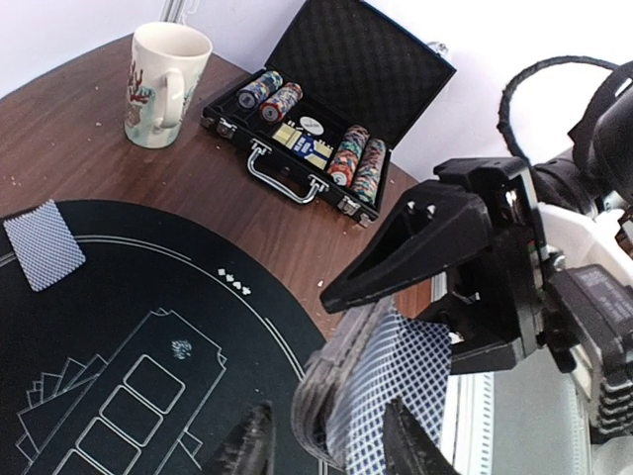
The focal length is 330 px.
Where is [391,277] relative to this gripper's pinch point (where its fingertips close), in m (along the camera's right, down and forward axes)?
(0.025, -0.040, 0.039)

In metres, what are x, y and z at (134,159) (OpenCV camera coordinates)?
(-0.233, -0.107, 0.349)

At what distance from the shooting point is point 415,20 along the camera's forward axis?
496mm

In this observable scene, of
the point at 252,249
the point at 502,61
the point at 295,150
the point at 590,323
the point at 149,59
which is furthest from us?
the point at 502,61

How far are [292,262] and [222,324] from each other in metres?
0.121

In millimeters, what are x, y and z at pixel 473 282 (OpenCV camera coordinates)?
(82, 19, 173)

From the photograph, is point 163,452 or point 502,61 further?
point 502,61

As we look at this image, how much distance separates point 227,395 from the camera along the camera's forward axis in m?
0.270

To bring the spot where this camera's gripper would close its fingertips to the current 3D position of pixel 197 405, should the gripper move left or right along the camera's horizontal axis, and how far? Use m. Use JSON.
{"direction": "left", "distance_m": 0.112}

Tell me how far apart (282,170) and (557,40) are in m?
0.567

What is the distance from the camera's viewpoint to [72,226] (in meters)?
0.266

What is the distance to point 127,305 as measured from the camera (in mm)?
264

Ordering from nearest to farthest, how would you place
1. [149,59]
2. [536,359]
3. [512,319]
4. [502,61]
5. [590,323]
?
1. [590,323]
2. [512,319]
3. [149,59]
4. [502,61]
5. [536,359]

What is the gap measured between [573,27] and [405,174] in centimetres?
47.0

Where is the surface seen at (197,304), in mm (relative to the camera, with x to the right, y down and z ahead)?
(-124, 54, 302)

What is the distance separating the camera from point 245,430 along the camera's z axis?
0.073 metres

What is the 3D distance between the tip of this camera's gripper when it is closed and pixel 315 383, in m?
0.012

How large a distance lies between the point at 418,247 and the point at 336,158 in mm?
398

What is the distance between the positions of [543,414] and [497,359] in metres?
0.550

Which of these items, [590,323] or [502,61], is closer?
[590,323]

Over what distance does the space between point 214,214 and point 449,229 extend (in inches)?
12.12

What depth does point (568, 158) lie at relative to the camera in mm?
152

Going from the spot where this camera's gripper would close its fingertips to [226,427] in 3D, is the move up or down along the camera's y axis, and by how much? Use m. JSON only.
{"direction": "down", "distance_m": 0.104}

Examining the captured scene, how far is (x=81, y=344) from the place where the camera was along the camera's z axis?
222 mm

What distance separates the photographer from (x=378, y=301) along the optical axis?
136 millimetres

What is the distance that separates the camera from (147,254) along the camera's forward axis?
0.983 feet

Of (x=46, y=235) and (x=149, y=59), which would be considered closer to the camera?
(x=46, y=235)
